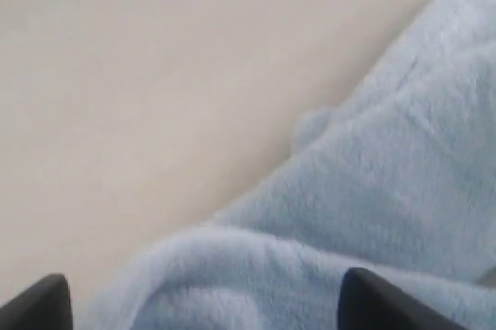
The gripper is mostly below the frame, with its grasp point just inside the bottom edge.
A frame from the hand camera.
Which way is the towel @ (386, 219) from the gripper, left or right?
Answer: Right.
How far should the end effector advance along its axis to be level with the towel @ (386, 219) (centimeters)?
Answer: 7.7 cm.
